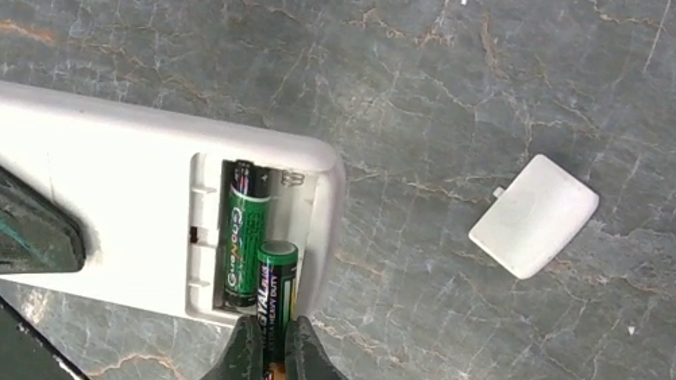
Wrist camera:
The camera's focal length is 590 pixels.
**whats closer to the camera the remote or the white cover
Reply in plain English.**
The remote, I think.

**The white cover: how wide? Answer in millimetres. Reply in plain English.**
My estimate is 49 mm.

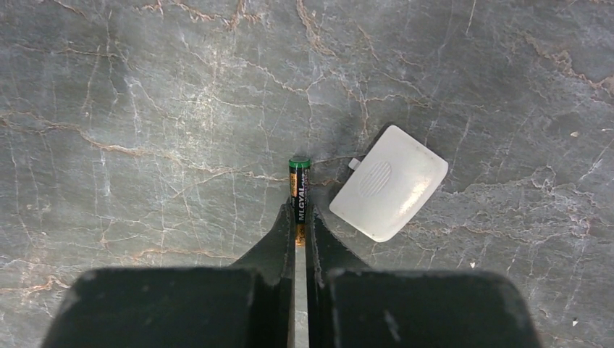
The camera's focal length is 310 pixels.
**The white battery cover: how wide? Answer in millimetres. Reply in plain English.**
My estimate is 48 mm.

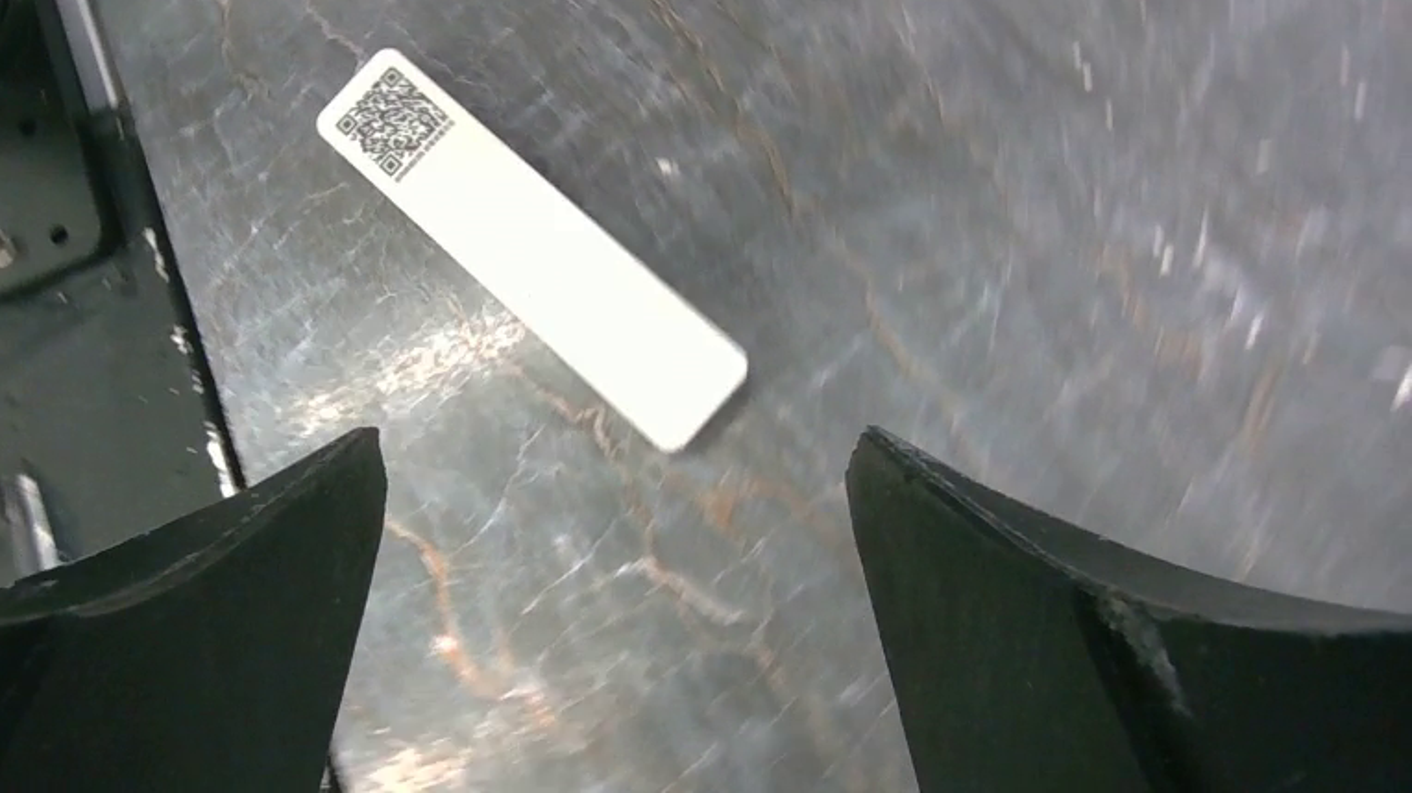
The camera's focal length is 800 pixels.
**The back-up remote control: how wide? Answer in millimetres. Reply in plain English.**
My estimate is 35 mm.

